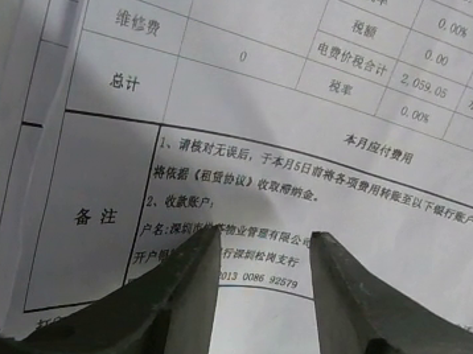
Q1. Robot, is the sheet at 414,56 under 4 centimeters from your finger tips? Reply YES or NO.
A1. NO

